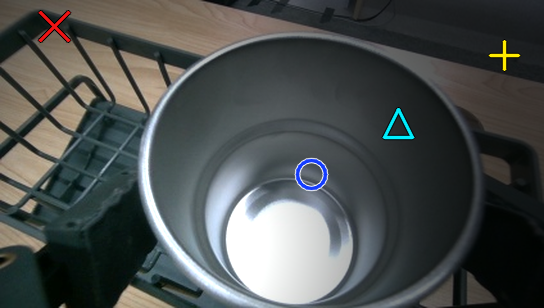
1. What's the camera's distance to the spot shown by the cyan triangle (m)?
0.085 m
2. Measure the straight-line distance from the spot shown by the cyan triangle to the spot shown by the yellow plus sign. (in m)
1.665 m
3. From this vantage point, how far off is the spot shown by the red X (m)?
0.143 m
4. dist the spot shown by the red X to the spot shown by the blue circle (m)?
0.152 m
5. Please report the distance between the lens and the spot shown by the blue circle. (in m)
0.107 m
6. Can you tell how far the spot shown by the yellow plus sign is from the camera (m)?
1.292 m
